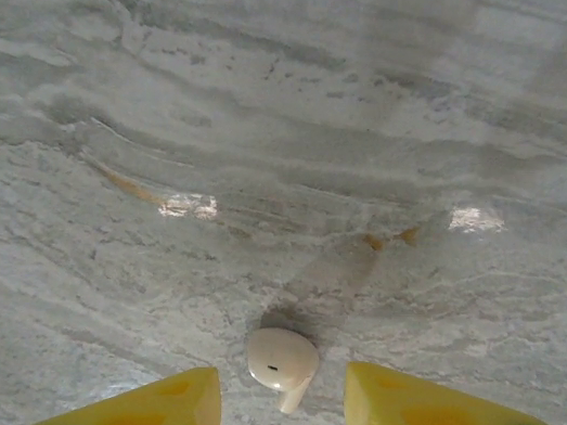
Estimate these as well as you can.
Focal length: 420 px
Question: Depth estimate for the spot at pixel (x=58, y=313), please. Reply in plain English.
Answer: Somewhere near 12.3 centimetres.

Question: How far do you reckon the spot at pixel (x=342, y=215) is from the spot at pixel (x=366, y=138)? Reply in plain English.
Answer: 1.8 centimetres or so.

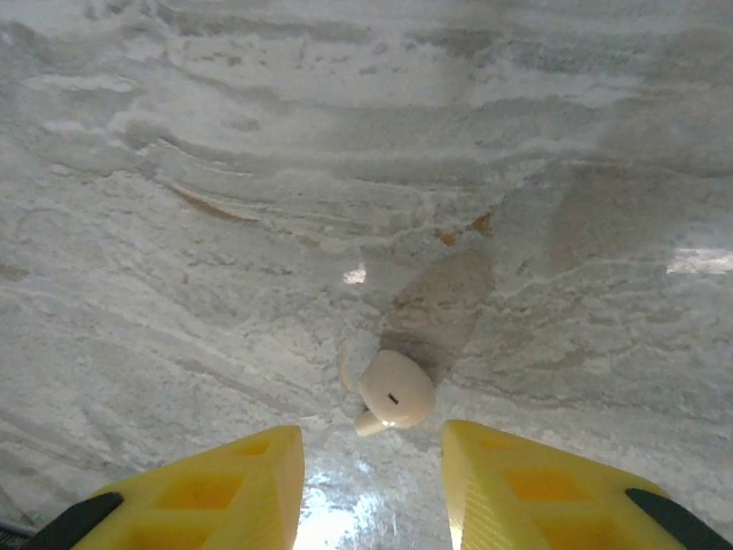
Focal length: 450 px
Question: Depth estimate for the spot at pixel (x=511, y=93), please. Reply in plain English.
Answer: Somewhere near 7.4 centimetres.

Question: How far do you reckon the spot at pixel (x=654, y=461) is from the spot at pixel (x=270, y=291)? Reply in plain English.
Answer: 9.7 centimetres or so.

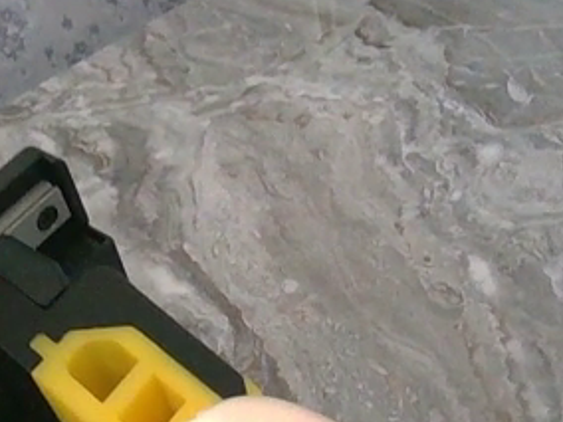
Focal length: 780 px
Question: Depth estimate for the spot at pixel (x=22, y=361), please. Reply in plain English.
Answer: Somewhere near 14.0 centimetres.

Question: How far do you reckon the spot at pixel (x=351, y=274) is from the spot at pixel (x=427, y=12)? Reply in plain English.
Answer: 30.1 centimetres or so.

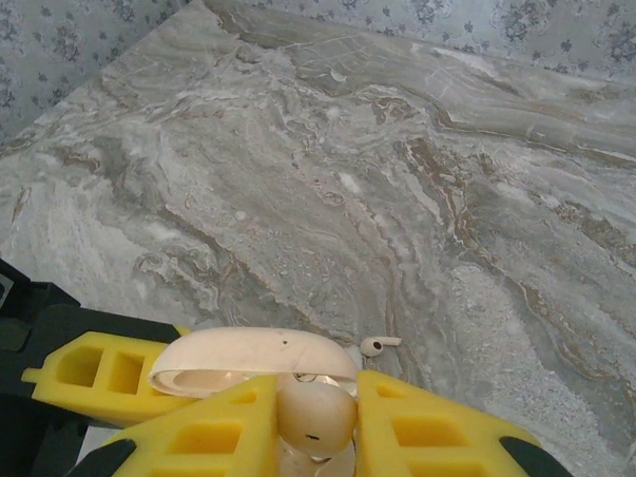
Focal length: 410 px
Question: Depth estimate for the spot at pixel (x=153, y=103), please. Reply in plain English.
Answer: Somewhere near 53.5 centimetres.

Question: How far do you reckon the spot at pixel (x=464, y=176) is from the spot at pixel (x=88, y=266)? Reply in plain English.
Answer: 38.0 centimetres or so.

